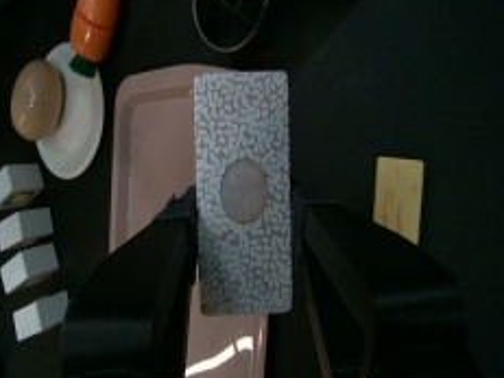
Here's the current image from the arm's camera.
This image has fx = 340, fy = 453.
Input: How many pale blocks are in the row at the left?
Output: There are four pale blocks in the row.
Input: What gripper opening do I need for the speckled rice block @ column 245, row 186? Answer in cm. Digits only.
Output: 3.2
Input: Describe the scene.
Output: A dark gripper holds a pale, patterned block over a pinkish tray on a dark surface. On the left are a white plate with a brown egg-shaped object and an orange carrot-like object, with a row of pale blocks below. A yellowish rectangular block lies on the right.
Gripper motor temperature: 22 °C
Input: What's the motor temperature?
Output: 22 °C
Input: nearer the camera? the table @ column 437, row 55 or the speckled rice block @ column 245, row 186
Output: speckled rice block
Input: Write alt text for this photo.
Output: A robot gripper holds a patterned rectangular block above a dark surface with a tray and other items.
